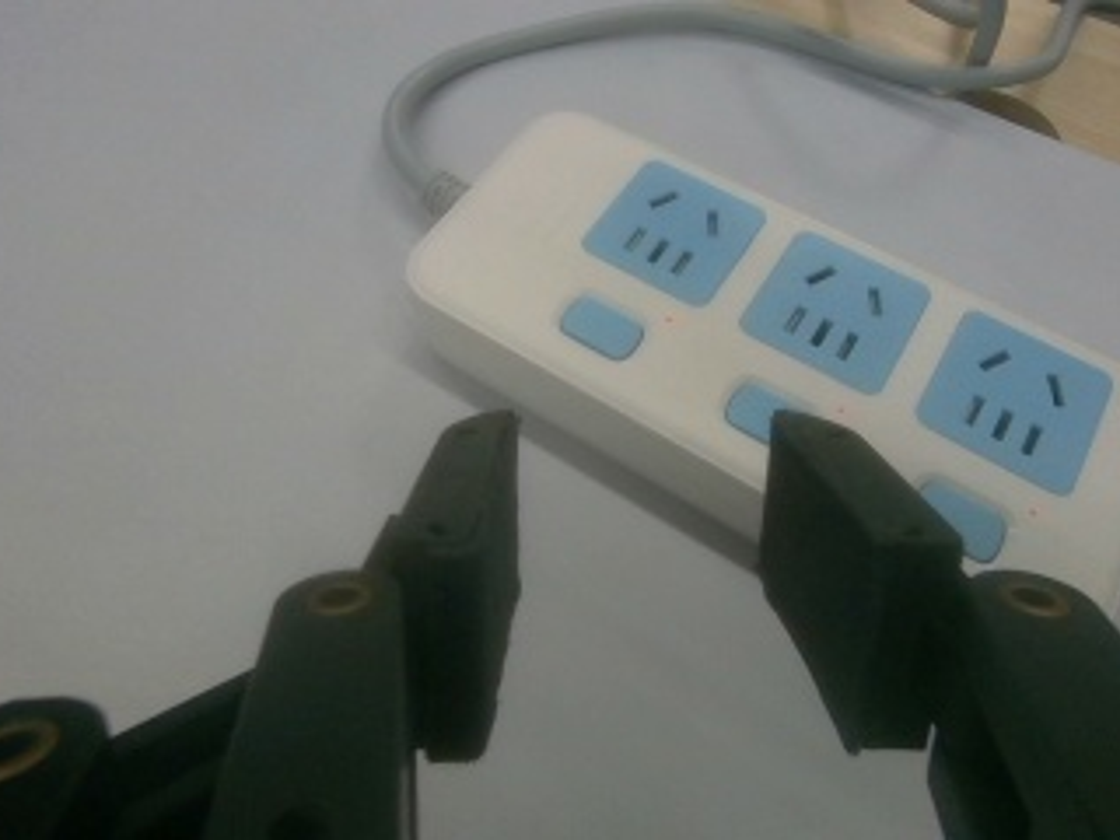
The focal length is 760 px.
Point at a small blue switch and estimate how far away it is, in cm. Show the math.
Location: (600, 327)
Opposite edges: (569, 312), (638, 346)
Size in pixels = √((638 - 569)² + (346 - 312)²) = 77 px
Physical size ≈ 1.8 cm
Depth = focal length · physical size / size in pixels = 760 · 1.8 / 77 = 17.8 cm
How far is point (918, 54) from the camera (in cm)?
27.4
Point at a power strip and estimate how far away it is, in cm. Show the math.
Location: (663, 306)
Opposite edges: (721, 519), (851, 240)
Size in pixels = √((851 - 721)² + (519 - 240)²) = 308 px
Physical size ≈ 7.3 cm
Depth = focal length · physical size / size in pixels = 760 · 7.3 / 308 = 18.0 cm
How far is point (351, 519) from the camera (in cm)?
18.3
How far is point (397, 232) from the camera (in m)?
0.22
